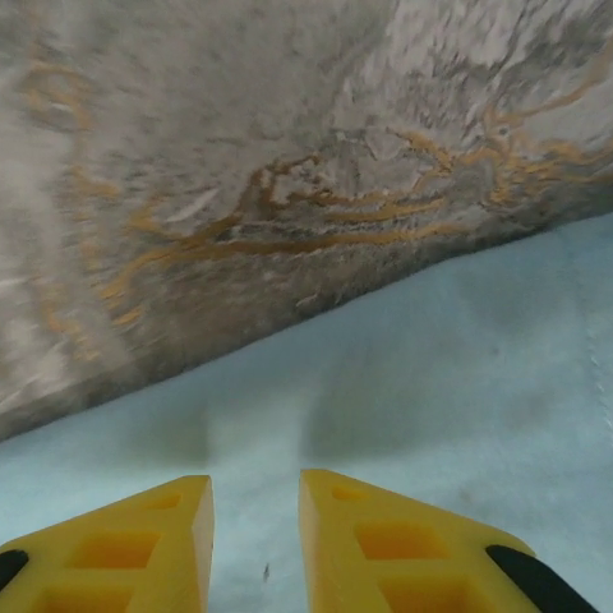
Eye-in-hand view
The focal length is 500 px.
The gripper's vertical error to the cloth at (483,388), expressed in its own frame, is two centimetres up.
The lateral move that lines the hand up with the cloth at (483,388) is four centimetres right.
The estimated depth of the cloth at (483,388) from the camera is nine centimetres.
